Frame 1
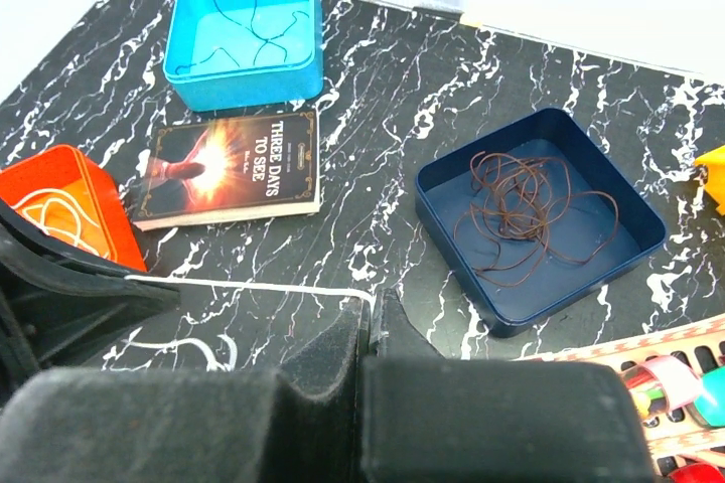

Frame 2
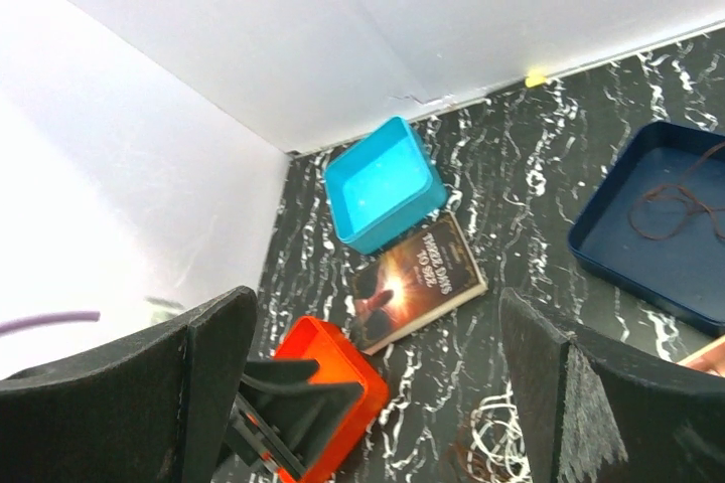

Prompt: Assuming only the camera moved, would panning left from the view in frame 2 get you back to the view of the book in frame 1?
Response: no

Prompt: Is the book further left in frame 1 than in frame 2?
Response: yes

